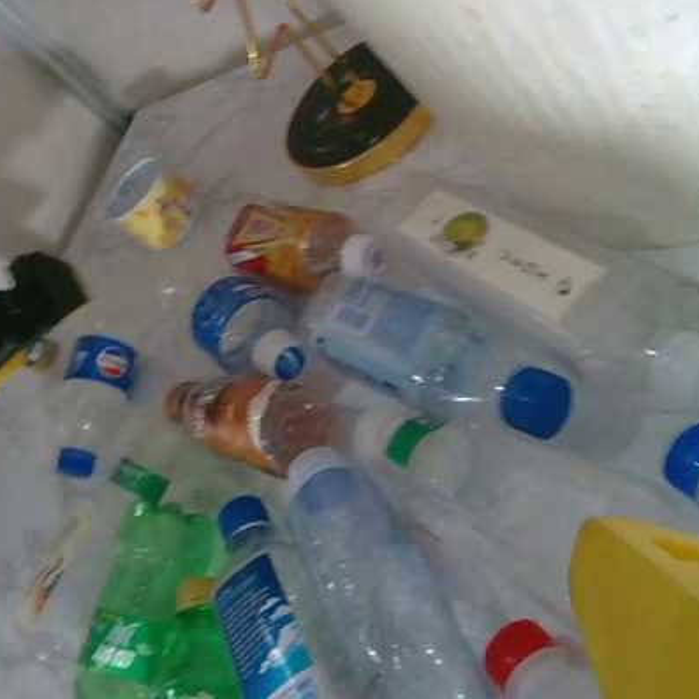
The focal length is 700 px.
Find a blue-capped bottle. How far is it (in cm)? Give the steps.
Pixel: (243, 321)
Endpoints: (191, 320), (291, 331)
Apparent span = sqrt((291 - 191)^2 + (331 - 320)^2) = 101 px
Physical span ≈ 7.4 cm
Distance = focal length * physical span / apparent span = 700 * 7.4 / 101 = 51.3 cm
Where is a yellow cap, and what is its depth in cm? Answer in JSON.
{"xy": [196, 592], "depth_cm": 39.3}
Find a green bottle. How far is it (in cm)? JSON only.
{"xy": [199, 671], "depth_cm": 35.8}
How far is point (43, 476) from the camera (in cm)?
63.9
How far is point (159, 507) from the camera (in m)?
0.44
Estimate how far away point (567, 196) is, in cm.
34.8
